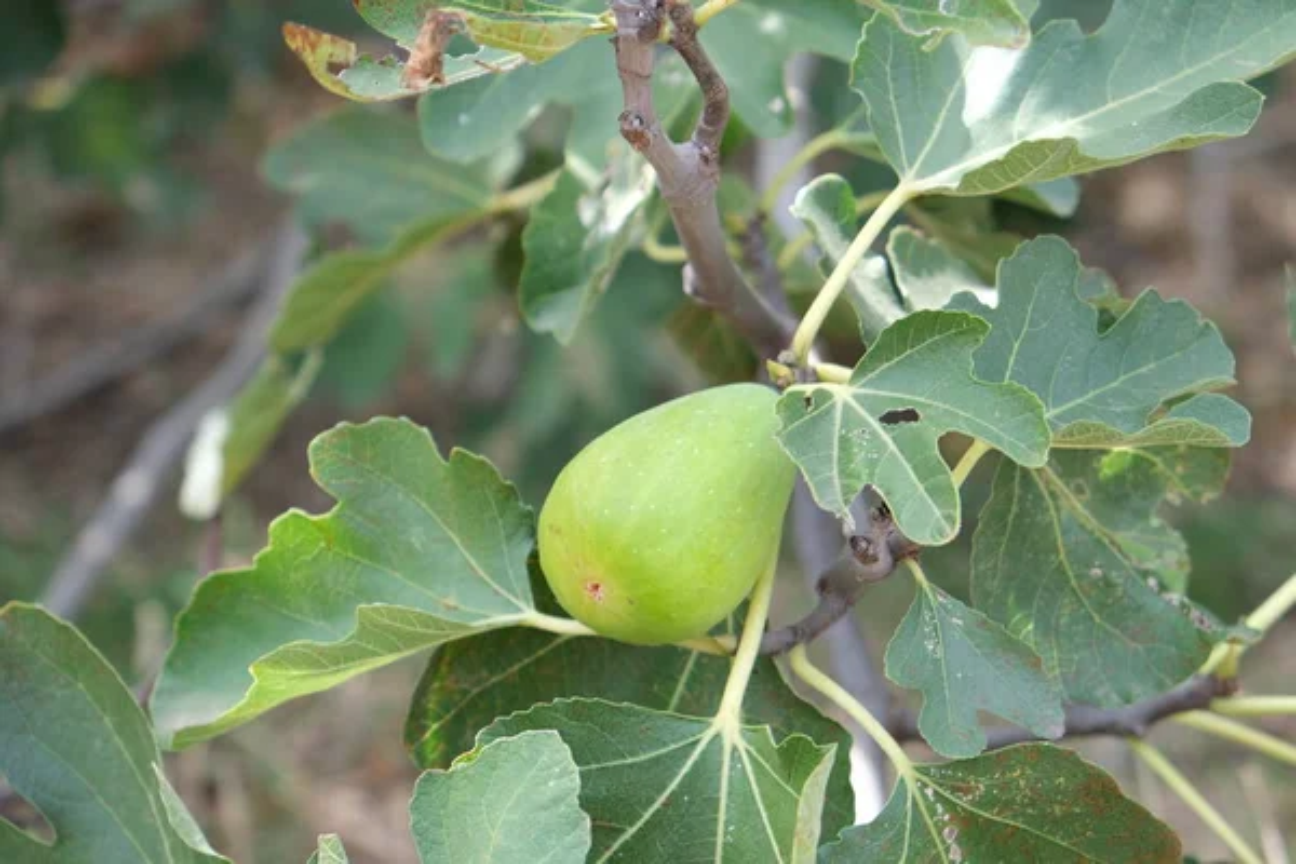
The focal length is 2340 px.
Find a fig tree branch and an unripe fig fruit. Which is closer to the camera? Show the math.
Fig tree branch: pixel (1100, 718), depth ≈ 46.5 cm
Unripe fig fruit: pixel (668, 517), depth ≈ 38.1 cm
Depths: 38.1 < 46.5
Answer: unripe fig fruit
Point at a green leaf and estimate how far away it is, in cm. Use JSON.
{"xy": [605, 677], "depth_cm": 43.1}
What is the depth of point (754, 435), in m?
0.39
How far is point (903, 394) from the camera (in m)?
0.38
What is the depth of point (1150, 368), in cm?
40.5
